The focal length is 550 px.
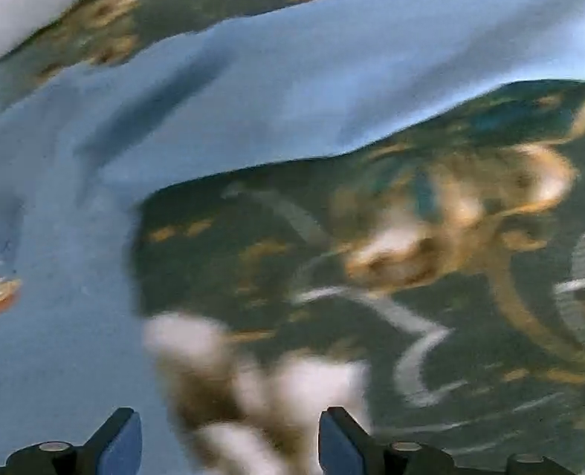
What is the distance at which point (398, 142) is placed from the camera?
0.240 m

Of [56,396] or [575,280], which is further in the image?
[56,396]

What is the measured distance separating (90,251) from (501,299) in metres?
0.192

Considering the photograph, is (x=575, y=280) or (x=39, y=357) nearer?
(x=575, y=280)

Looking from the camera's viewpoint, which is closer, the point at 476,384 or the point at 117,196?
the point at 476,384

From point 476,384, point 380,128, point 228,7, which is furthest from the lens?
point 228,7

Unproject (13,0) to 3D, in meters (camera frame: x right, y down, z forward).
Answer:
(-0.203, -0.185, 0.357)

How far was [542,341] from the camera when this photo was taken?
185mm

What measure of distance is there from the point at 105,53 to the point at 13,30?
0.100 meters

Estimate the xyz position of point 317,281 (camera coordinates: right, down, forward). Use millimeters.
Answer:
(10, 17, 222)

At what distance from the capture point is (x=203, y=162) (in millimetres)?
251

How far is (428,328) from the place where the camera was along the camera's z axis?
20.0 cm

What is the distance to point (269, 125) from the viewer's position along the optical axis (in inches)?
9.61

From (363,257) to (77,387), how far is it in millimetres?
138

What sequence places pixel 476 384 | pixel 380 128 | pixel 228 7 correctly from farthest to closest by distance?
pixel 228 7 > pixel 380 128 > pixel 476 384

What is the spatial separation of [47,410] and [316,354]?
0.129m

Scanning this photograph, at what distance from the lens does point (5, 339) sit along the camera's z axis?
0.260m

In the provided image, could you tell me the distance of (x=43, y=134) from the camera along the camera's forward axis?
299 millimetres

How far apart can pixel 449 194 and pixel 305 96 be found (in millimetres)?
78

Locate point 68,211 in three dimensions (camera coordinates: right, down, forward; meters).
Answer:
(-0.116, -0.015, 0.277)

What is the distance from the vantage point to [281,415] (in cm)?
20.1

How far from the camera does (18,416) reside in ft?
0.774

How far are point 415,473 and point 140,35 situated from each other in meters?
0.324
